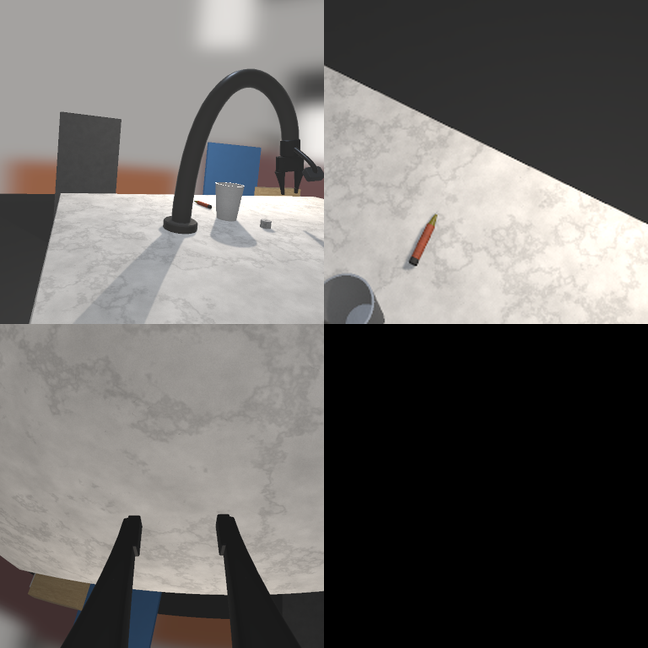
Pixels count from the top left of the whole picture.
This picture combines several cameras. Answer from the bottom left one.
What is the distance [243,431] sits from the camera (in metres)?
0.182

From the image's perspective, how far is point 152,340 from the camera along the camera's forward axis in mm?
144

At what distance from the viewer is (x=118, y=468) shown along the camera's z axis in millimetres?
243

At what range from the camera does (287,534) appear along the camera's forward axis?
270 mm

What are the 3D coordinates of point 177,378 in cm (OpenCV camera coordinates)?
(1.0, -7.2, 16.2)

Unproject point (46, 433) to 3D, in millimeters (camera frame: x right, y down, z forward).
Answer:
(-111, -49, 226)

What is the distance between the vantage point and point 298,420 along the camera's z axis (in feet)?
0.536

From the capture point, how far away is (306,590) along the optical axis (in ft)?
1.290

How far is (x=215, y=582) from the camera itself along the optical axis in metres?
0.418

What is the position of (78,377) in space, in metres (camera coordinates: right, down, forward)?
(-0.063, -0.081, 0.174)

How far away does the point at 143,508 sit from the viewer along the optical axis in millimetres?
284

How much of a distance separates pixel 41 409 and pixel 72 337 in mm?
78

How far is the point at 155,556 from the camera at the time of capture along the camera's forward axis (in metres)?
0.377

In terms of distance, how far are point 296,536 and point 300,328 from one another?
0.756 ft

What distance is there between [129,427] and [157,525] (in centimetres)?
14.2
